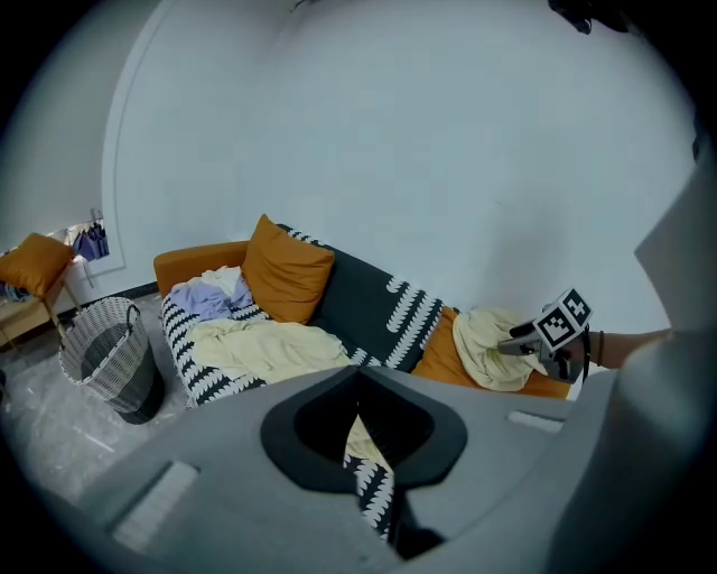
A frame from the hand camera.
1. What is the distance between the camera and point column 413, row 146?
47.1 centimetres.
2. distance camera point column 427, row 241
54.5 centimetres.
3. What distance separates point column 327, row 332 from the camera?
69.1 centimetres.
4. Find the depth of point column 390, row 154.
52.0 centimetres.
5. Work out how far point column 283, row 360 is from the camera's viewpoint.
44.7 centimetres.
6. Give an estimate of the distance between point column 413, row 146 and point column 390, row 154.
8.9 centimetres.
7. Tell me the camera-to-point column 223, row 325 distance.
46.2 centimetres.
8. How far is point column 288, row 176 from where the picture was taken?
80.7 centimetres.
